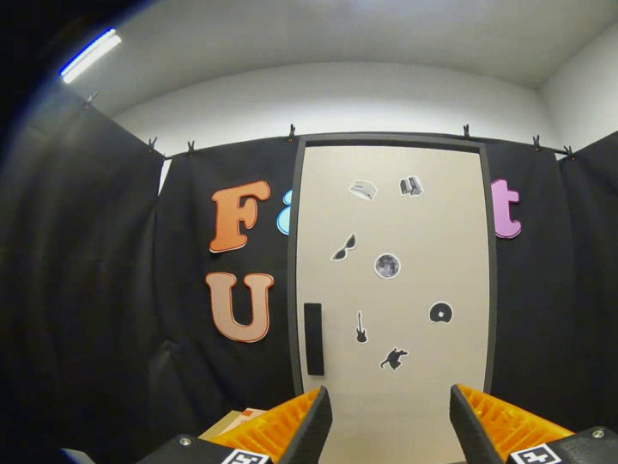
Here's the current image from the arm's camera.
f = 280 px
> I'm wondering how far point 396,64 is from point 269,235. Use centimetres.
173.0 cm.
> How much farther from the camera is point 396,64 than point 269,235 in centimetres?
52.5 cm.
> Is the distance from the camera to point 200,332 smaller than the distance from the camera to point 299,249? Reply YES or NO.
NO.
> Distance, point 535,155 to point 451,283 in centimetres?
132.7 cm.
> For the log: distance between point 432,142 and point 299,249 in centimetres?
33.5 cm.
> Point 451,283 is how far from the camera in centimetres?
40.6 cm.
